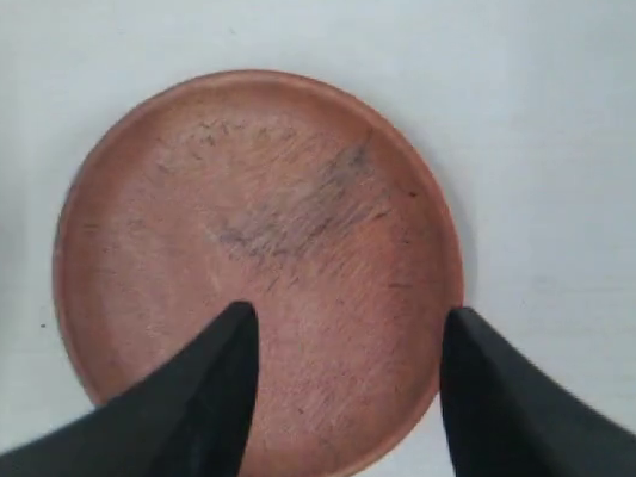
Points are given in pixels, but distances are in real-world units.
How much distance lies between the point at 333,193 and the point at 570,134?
0.082m

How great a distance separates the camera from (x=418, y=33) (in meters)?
0.196

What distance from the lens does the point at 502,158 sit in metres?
0.199

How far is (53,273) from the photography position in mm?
218

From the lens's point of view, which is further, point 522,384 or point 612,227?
point 612,227

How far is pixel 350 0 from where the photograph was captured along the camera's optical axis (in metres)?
0.199

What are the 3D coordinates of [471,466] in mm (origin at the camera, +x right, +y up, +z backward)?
(25, -37, -99)

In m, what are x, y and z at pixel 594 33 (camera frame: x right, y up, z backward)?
(0.090, 0.066, -0.186)

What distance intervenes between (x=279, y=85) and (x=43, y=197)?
0.347ft

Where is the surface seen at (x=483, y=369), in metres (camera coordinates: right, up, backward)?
(0.026, -0.020, -0.092)

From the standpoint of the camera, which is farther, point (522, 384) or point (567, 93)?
point (567, 93)

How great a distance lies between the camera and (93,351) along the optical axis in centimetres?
22.4

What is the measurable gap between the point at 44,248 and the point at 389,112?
14.3 centimetres

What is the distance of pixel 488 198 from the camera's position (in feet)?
0.662

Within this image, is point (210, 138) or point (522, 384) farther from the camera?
point (210, 138)

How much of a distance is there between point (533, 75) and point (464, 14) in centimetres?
3.1

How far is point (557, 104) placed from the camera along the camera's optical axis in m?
0.192

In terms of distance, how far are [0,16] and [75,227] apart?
8.7cm

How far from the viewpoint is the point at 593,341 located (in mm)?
203

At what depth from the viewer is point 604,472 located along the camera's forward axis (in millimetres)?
64

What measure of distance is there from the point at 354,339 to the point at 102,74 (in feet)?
0.443
